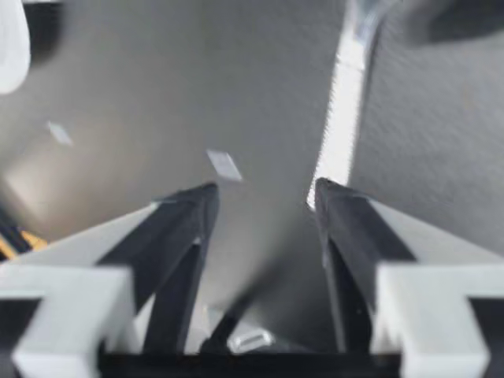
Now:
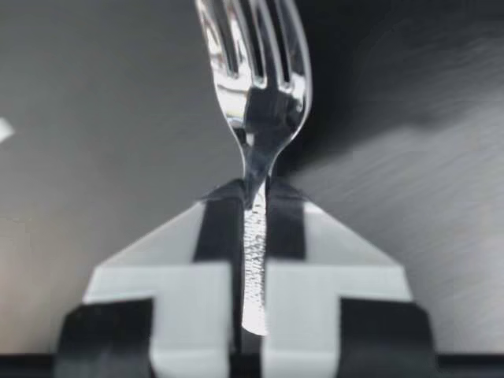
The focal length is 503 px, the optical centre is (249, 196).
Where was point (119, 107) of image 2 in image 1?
out of view
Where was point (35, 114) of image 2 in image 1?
out of view
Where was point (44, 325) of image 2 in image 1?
[127, 181]
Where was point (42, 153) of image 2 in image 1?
out of view
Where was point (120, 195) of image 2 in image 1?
[225, 45]
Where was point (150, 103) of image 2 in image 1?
out of view
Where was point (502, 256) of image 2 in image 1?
out of view
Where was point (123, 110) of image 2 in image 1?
out of view
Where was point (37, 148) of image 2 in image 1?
out of view
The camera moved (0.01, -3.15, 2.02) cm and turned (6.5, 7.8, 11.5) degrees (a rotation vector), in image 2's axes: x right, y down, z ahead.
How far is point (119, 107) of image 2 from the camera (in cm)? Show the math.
Match in image 1: out of view, so can't triangulate
Estimated depth ≈ 14.8 cm
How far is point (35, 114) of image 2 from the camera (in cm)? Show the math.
Match in image 1: out of view, so can't triangulate
Estimated depth ≈ 16.3 cm
